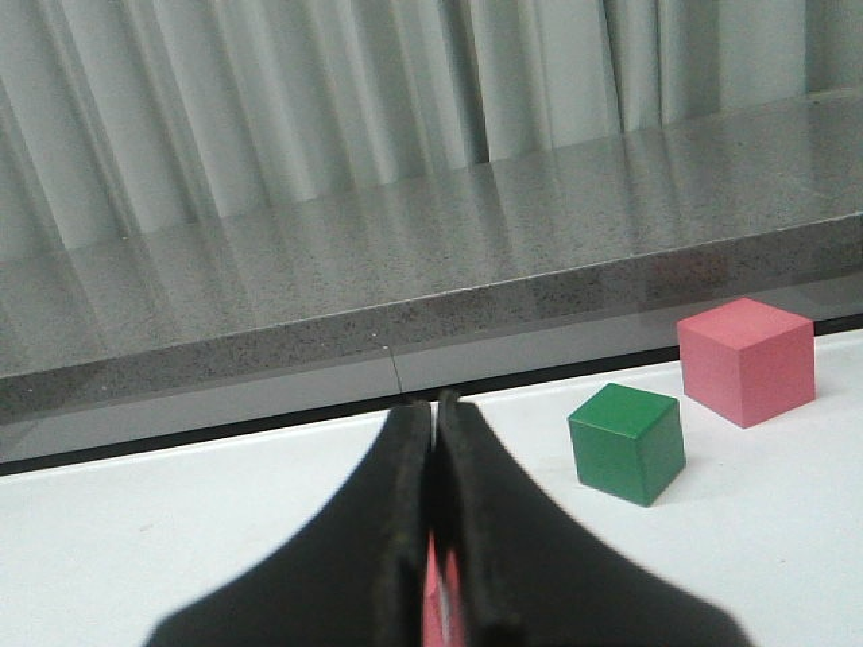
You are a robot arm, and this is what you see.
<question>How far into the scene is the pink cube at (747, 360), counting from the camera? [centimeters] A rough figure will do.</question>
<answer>The pink cube at (747, 360) sits about 43 cm away.</answer>
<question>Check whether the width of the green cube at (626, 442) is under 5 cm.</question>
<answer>No</answer>
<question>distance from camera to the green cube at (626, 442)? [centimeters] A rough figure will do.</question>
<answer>The green cube at (626, 442) sits about 39 cm away.</answer>
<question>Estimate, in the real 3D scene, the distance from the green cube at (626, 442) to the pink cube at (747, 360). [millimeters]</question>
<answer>Straight line: 111 mm.</answer>
